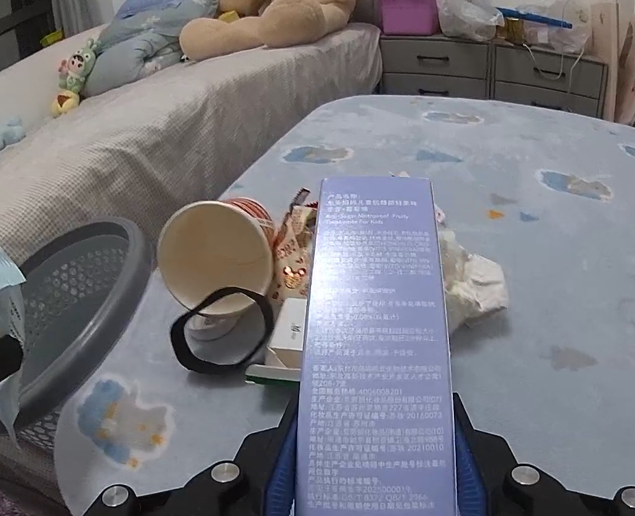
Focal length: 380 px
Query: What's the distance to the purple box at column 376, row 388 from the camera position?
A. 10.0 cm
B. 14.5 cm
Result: A
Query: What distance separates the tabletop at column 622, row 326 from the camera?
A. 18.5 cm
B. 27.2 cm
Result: A
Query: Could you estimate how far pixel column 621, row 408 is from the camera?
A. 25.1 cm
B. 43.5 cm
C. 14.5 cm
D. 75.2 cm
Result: C
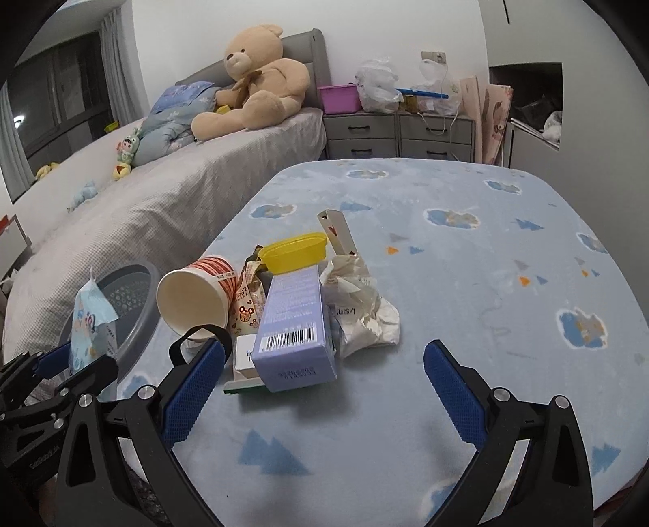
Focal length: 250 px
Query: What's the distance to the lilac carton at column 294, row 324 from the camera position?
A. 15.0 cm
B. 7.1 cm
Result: A
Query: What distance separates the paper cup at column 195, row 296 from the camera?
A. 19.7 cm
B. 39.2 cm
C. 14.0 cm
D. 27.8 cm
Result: A
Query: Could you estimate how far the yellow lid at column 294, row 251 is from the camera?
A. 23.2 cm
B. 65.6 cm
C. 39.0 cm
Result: A
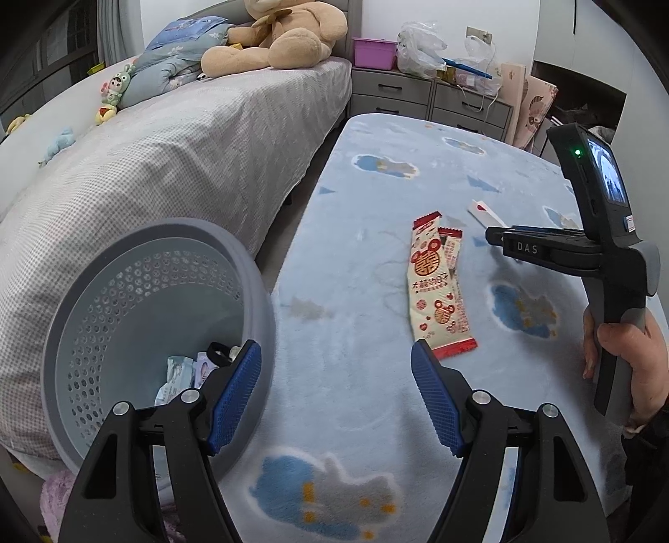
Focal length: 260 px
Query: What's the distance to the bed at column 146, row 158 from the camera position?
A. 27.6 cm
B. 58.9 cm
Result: A
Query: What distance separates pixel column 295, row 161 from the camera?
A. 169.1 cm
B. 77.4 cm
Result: B
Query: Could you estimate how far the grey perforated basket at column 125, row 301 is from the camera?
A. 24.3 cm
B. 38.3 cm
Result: A
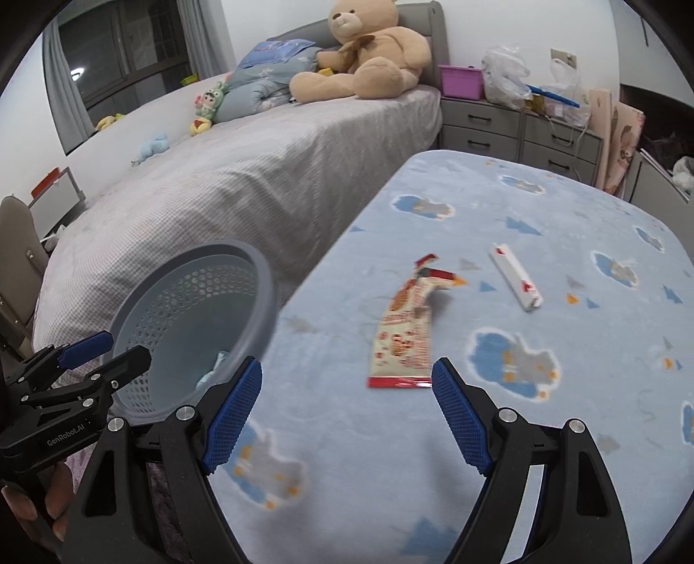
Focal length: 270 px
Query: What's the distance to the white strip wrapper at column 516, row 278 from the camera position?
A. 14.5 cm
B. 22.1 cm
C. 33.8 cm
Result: B
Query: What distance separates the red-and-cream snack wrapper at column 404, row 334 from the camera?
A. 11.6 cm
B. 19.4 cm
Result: B
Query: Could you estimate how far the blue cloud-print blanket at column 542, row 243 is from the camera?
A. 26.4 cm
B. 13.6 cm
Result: A
